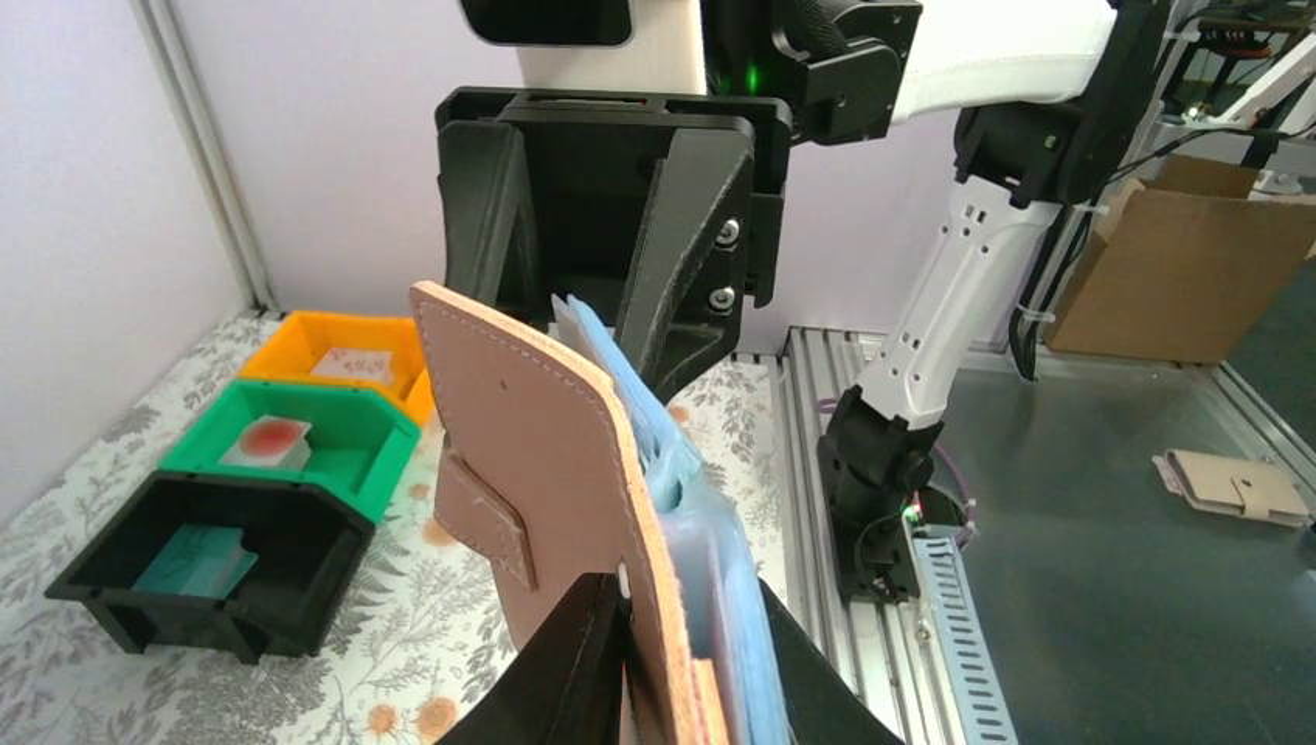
(1) Estimate the black bin near (308, 536)'s real width, not how big it looks in the image. I need it in centimeters.
Solution: roughly 13.2 cm
(2) Give an estimate of the distance between the black bin near (308, 536) and the orange bin near (312, 332). I need it in centimeters.
Solution: roughly 25.7 cm
(3) The black bin near (308, 536) is how far from the camera? I need it in centimeters.
Solution: roughly 58.4 cm
